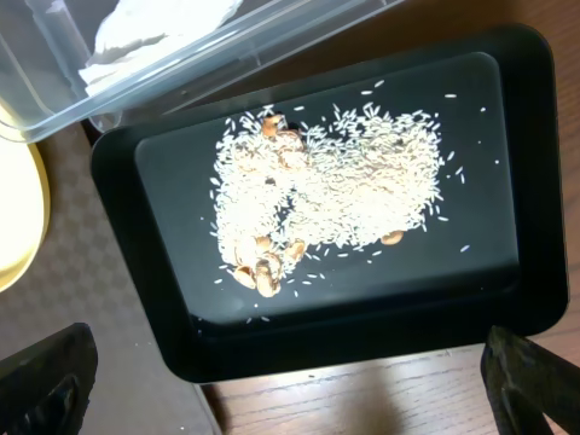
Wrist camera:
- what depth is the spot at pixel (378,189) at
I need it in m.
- about 0.267m
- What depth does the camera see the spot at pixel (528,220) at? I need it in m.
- about 0.258m
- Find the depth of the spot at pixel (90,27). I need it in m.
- about 0.254m
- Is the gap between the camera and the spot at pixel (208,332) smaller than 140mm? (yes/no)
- no
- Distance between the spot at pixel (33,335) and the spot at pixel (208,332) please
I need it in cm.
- about 15.7cm
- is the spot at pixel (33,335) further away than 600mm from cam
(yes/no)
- no
